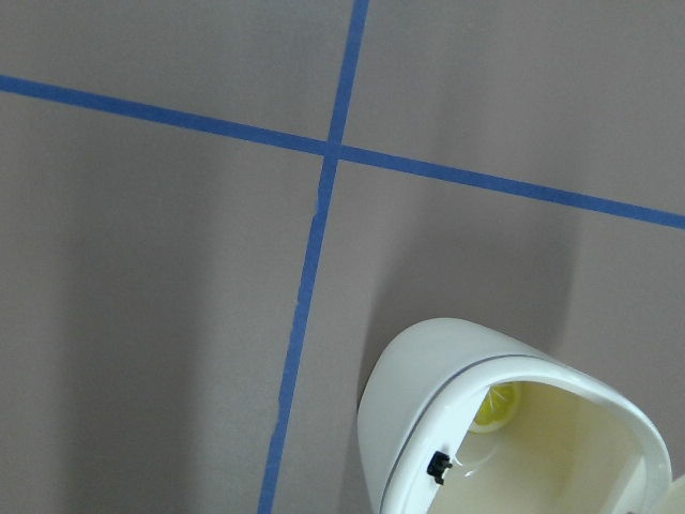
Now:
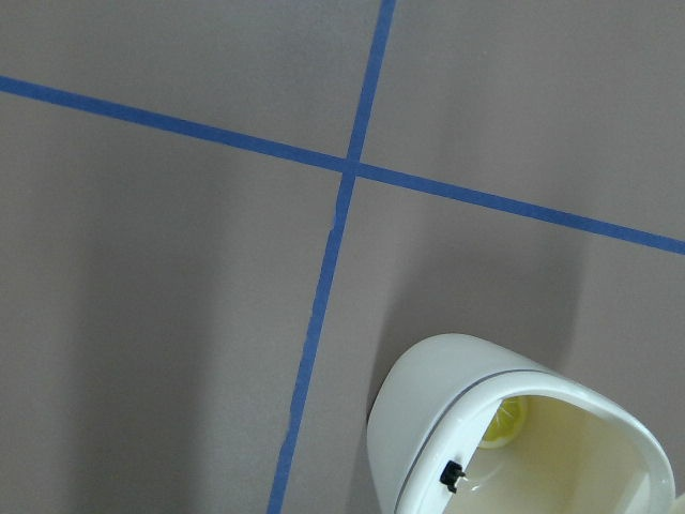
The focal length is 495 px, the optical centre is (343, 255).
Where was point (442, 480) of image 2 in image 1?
[429, 471]
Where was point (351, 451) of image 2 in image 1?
[343, 440]
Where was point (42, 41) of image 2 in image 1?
[5, 28]
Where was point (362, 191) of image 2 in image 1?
[345, 174]
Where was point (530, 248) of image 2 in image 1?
[520, 228]
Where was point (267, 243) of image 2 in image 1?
[248, 231]
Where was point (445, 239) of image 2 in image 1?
[433, 221]
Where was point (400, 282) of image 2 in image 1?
[388, 267]
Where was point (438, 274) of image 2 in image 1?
[426, 258]
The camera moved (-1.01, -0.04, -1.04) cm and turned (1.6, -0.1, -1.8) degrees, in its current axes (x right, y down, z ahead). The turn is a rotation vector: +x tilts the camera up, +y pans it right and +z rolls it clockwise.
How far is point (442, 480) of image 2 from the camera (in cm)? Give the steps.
Match in image 1: (429, 471)
Lens distortion: small
Without the rotation = (429, 471) rotated by (-1.6, 0.1, 1.8) degrees = (424, 490)
Disparity in x = 424 - 442 = -18 px
Pixels from centre = 424 - 343 = 81 px
Depth = (focal length * move right - pixels from centre * move ahead) / disparity = (495 * (-1.01) - 81 * (-1.04)) / (-18) = (-499.95 - (-84.24)) / (-18) = -415.71 / (-18) = 23.1 cm
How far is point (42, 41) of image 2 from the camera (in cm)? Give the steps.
Match in image 1: (5, 28)
Lens distortion: small
Without the rotation = (5, 28) rotated by (-1.6, 0.1, 1.8) degrees = (17, 34)
Disparity in x = 17 - 42 = -25 px
Pixels from centre = 17 - 343 = -326 px
Depth = (focal length * move right - pixels from centre * move ahead) / disparity = (495 * (-1.01) - (-326) * (-1.04)) / (-25) = (-499.95 - 339.04) / (-25) = -838.99 / (-25) = 33.6 cm
